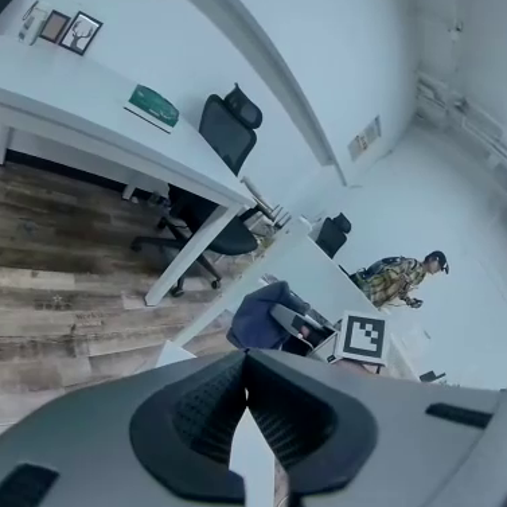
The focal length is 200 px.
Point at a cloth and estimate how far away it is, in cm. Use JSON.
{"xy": [254, 328], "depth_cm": 35.0}
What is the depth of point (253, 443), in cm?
38.0
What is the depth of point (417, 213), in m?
2.19
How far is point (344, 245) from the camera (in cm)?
274.5
